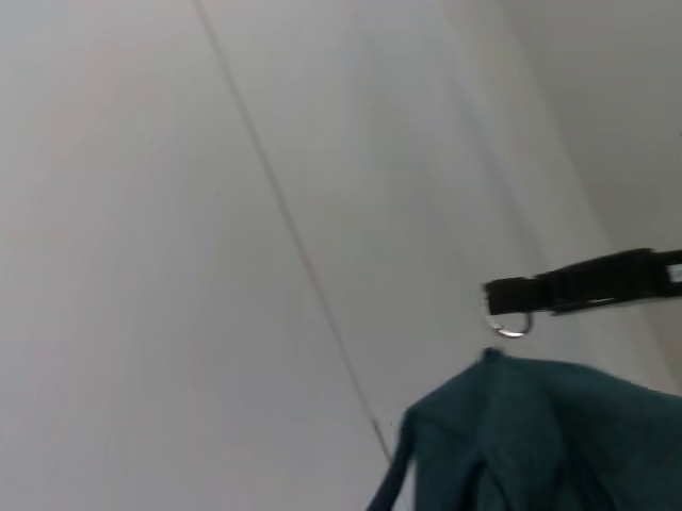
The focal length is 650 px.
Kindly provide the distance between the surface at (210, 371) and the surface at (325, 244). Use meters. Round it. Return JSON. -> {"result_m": 0.23}
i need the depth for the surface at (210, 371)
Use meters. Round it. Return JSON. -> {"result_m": 0.55}
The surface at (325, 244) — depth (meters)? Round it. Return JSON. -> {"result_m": 0.73}
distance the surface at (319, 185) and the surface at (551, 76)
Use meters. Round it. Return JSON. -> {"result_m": 1.07}
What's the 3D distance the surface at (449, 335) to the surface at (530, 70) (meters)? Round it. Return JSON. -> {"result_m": 1.02}
